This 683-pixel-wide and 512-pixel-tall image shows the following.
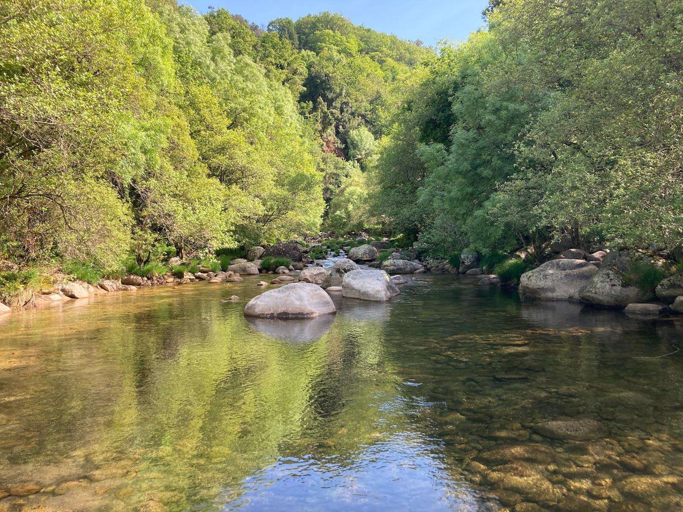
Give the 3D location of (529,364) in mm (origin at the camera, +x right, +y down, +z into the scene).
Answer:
(3863, 2237, 9852)

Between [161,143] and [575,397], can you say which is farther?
[161,143]

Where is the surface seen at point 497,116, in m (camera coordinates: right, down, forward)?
(7.25, -6.49, 22.22)

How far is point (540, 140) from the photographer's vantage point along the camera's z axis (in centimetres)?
1727

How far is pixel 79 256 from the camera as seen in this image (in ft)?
55.9

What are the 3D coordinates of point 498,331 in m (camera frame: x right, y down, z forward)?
(4.28, 2.05, 13.01)

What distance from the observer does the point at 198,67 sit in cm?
4072

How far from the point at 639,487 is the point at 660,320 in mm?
10471

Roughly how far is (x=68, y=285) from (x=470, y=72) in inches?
961

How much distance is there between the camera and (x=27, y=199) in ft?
48.4

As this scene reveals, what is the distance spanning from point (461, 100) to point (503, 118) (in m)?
9.19

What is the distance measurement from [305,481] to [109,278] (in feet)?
71.7

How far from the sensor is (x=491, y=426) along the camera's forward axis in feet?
22.4

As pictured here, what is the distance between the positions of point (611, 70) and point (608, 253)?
24.2 ft

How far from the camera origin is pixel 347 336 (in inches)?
505

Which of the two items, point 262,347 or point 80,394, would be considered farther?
point 262,347

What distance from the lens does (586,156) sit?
15867mm

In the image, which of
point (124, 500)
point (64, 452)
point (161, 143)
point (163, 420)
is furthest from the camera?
point (161, 143)

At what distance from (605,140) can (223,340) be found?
12.5m

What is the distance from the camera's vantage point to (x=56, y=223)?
1576cm

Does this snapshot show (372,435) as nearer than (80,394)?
Yes

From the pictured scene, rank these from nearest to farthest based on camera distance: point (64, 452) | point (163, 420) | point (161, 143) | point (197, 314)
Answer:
point (64, 452) → point (163, 420) → point (197, 314) → point (161, 143)

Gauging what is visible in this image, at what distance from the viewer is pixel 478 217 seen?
22656 mm
